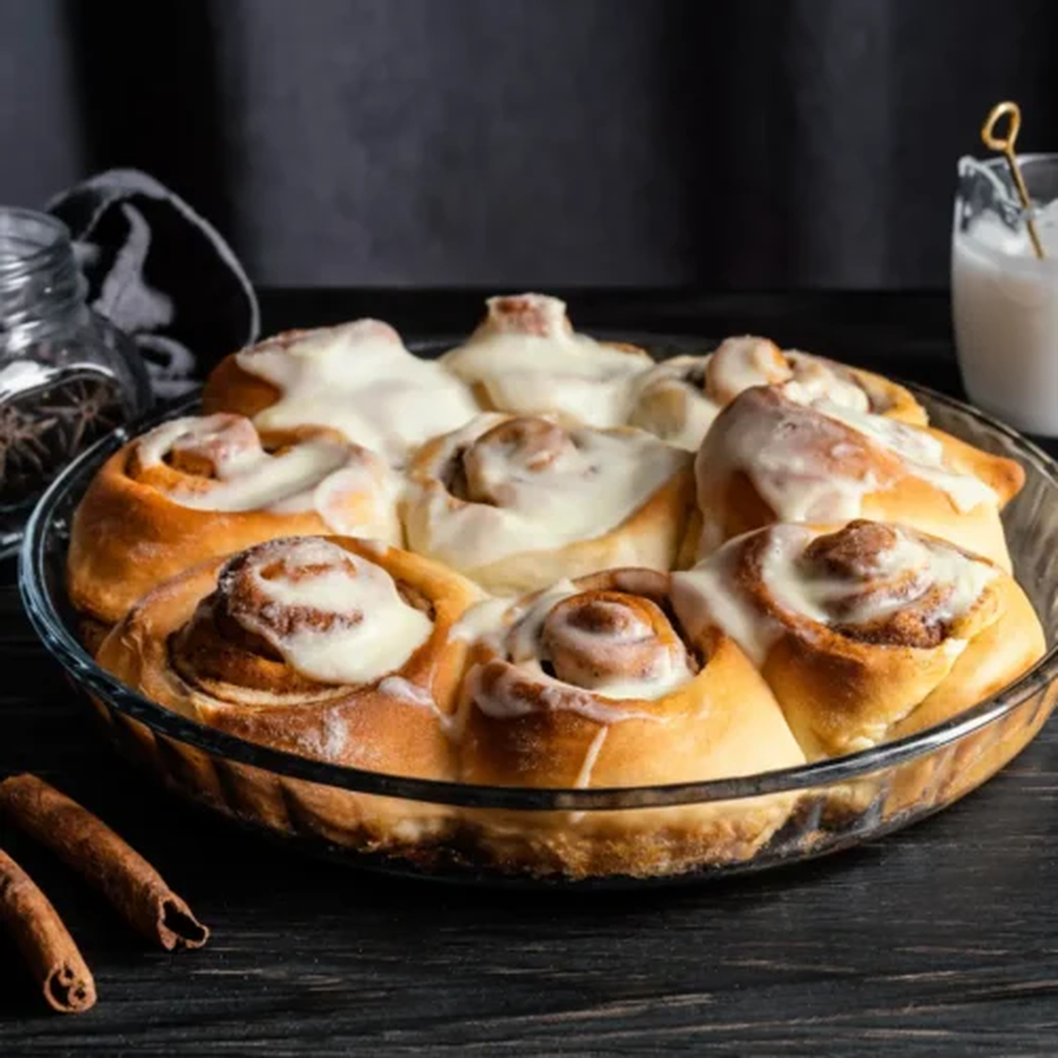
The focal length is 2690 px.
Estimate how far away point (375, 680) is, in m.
0.70
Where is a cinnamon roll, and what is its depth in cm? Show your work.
Position in the image: (312, 669)
Edge pixels: (134, 610), (451, 720)
Size in the image = sqrt((451 - 134)^2 + (720 - 610)^2) = 336 px
True size: about 8.8 cm
Distance from the camera = focal length * true size / size in the image = 2690 * 8.8 / 336 = 70.5 cm
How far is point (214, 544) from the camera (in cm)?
78.5
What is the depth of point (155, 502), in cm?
79.2
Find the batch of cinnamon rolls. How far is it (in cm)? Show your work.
Position in the image: (551, 574)
Edge pixels: (68, 566), (1025, 599)
Size in the image = sqrt((1025 - 68)^2 + (599 - 566)^2) = 958 px
True size: about 26.3 cm
Distance from the camera = focal length * true size / size in the image = 2690 * 26.3 / 958 = 73.8 cm
